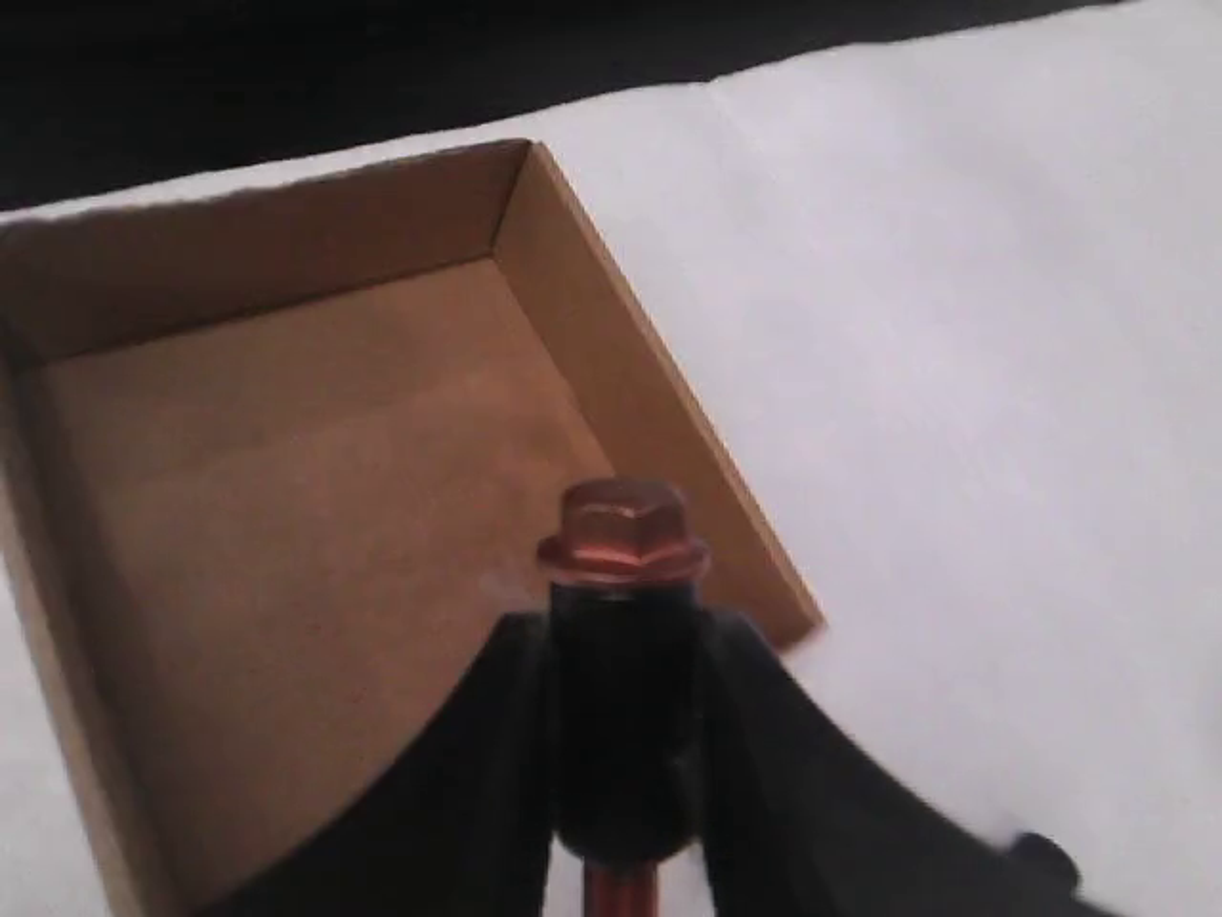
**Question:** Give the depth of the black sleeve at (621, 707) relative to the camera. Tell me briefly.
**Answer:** Maybe 0.103 meters.

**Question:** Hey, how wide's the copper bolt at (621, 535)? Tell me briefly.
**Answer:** The copper bolt at (621, 535): about 0.016 meters.

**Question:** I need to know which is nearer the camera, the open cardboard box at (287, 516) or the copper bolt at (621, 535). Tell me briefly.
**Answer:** Pretty sure it's the copper bolt.

